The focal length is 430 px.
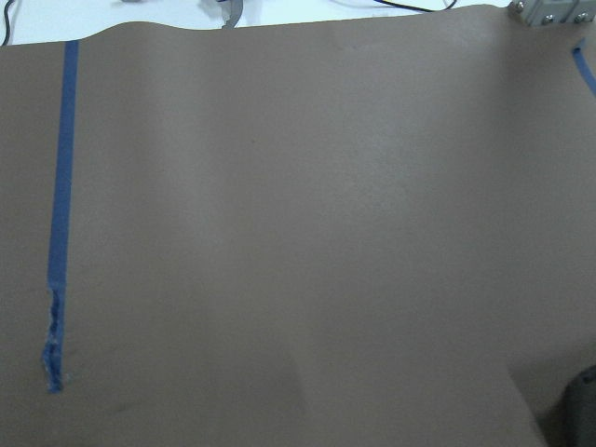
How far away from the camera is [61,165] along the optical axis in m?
0.275

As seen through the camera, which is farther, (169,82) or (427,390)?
(169,82)

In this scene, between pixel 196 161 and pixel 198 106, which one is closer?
pixel 196 161

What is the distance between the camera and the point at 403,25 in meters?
0.364

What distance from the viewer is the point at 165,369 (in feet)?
0.729

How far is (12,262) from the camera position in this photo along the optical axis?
0.242m

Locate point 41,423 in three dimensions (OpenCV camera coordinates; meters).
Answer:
(-0.123, 0.095, 0.206)

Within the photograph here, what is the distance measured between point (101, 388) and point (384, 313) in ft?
0.502

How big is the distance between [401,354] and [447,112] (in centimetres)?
18.5

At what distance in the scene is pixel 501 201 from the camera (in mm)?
286

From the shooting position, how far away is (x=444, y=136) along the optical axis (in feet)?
1.016

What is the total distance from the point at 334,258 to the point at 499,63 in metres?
0.226

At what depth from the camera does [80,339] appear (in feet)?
0.741

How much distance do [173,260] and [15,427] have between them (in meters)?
0.109

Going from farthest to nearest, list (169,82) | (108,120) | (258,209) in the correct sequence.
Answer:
(169,82) → (108,120) → (258,209)

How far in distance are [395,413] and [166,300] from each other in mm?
135

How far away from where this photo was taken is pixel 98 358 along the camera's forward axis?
0.222 metres

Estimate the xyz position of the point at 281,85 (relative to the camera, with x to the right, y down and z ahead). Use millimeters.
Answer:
(-13, -105, 322)

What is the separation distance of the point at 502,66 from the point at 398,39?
8.7 centimetres

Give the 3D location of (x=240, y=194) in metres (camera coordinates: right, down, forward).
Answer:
(-0.037, -0.020, 0.275)

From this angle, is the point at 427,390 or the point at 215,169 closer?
the point at 427,390

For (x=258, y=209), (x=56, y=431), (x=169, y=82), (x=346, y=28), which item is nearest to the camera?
(x=56, y=431)

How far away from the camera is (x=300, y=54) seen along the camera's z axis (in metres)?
0.339
